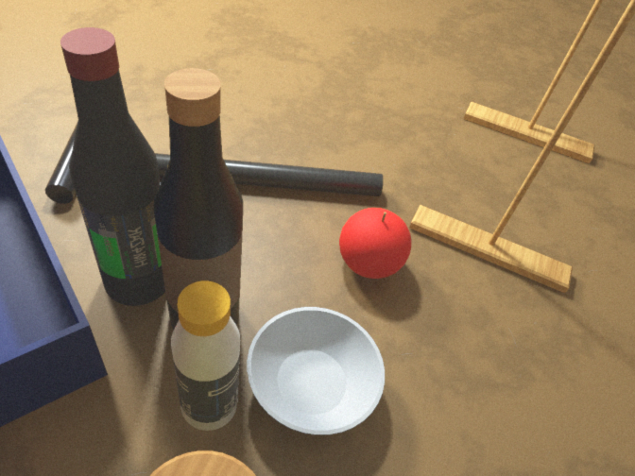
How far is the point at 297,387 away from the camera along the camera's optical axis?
415 millimetres

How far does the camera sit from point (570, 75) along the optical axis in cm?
80.7

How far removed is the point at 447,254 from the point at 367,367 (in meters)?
0.17

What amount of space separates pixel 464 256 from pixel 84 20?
625 mm

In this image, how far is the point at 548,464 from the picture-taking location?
40.9 cm

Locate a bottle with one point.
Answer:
(112, 172)

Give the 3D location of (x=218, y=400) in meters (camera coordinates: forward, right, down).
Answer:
(0.352, -0.067, 0.111)

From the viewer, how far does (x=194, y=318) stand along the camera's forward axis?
0.947 feet

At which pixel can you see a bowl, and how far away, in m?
(316, 370), 0.427 m

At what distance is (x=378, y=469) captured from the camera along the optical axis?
0.39 metres

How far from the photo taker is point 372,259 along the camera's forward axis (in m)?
0.46

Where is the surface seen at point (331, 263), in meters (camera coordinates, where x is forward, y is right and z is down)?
(0.508, 0.013, 0.025)

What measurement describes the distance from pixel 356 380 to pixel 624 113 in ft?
1.93

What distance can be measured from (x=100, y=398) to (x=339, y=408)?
0.18m

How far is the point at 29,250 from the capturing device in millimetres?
465

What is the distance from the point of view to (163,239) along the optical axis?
344 millimetres
